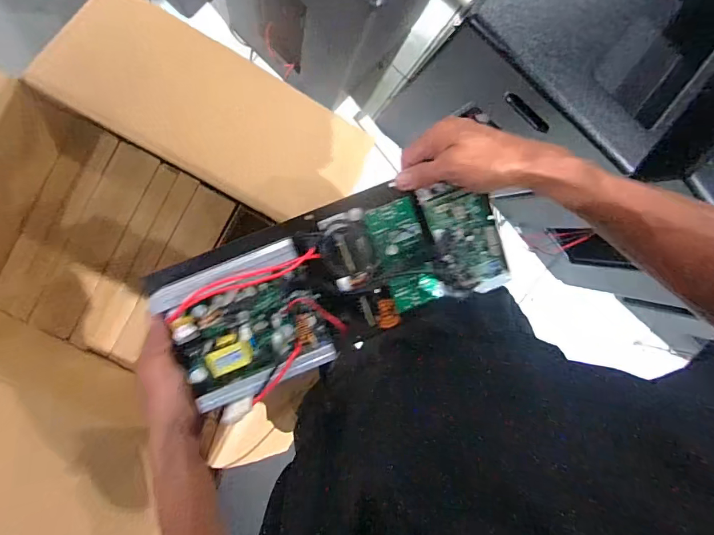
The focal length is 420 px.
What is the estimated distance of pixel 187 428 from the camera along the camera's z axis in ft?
1.286

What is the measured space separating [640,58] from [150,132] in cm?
82.7

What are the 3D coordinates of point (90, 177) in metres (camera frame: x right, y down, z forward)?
(-0.460, -0.155, 0.696)

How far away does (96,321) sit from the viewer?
725 mm

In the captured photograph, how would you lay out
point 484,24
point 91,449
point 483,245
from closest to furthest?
1. point 483,245
2. point 91,449
3. point 484,24

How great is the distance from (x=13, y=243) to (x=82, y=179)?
0.492ft

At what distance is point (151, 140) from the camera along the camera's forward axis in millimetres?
616

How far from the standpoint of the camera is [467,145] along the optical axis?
14.48 inches

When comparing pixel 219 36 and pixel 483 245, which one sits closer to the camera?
pixel 483 245

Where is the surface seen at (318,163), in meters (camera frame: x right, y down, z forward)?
(-0.060, -0.157, 0.635)

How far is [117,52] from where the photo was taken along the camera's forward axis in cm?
59.3

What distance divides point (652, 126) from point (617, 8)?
208 millimetres

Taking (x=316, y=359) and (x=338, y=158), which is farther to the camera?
(x=338, y=158)

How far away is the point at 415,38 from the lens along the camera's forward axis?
1.313m

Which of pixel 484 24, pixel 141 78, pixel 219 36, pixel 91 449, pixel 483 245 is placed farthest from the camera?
pixel 219 36

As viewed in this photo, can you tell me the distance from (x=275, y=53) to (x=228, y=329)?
0.969m

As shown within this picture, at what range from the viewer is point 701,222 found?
1.052 feet

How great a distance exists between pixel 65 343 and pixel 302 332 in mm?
551

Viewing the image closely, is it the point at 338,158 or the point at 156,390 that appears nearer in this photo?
the point at 156,390

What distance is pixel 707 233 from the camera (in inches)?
12.45

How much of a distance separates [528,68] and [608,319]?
104.0 centimetres

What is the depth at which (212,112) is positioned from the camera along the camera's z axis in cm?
64.6

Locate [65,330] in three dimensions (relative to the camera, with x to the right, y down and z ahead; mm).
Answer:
(-519, 112, 716)
